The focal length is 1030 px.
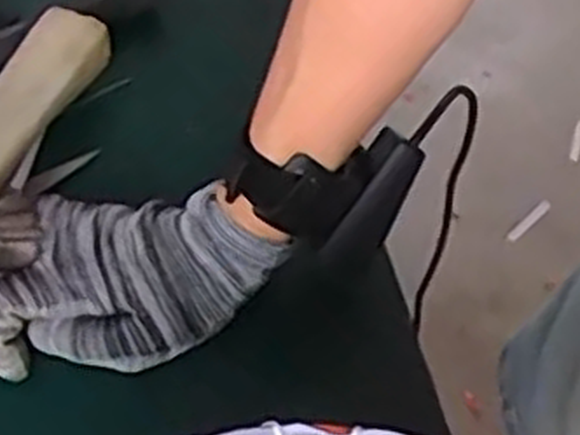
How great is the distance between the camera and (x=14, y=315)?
43.9 centimetres

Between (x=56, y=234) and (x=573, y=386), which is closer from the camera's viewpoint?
(x=56, y=234)

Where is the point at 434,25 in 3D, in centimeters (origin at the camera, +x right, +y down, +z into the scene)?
(5.5, -7.3, 39.4)

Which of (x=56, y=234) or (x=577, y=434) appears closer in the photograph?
(x=56, y=234)

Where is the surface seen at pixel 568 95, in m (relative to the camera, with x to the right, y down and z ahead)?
(0.510, -0.226, 1.927)

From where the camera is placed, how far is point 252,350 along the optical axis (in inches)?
19.41

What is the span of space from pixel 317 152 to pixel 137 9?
244mm

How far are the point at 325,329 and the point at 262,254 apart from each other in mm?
65

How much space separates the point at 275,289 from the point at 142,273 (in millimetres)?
70

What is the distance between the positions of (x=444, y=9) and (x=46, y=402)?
0.243 m

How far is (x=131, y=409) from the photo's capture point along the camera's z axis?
1.545 ft

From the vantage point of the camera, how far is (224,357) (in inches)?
19.16

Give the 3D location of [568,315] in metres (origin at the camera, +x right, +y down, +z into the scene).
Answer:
(0.147, 0.051, 0.563)

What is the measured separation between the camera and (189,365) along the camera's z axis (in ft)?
1.574

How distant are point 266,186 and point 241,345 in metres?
0.090

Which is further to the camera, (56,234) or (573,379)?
(573,379)

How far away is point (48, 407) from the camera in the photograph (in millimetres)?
459

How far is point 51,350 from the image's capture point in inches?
18.10

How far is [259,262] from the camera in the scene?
1.520 feet

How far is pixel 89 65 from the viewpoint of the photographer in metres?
0.566

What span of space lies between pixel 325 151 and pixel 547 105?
5.068 ft
